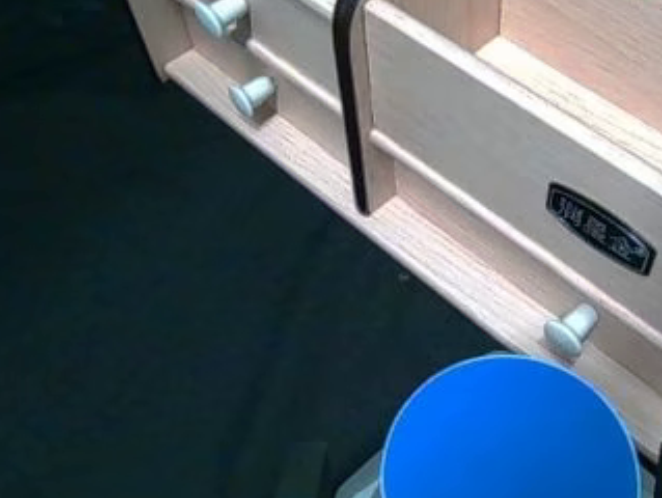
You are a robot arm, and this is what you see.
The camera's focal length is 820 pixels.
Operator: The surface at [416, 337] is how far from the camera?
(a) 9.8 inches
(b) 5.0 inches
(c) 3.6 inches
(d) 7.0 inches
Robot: (a) 9.8 inches
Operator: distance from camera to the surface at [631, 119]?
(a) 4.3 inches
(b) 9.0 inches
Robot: (b) 9.0 inches
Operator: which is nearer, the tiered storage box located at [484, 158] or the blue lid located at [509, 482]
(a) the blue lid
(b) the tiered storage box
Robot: (a) the blue lid
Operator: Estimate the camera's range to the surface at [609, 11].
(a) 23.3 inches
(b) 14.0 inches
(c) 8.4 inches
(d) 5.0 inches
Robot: (c) 8.4 inches
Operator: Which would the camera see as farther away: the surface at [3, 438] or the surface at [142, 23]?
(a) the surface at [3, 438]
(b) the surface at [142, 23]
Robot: (b) the surface at [142, 23]
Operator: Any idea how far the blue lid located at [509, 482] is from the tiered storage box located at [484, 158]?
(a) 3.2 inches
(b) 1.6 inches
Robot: (a) 3.2 inches
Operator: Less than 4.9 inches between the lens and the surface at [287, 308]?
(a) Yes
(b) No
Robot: (b) No
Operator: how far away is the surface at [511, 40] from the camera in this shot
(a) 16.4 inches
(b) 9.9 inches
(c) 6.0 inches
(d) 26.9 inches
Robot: (b) 9.9 inches
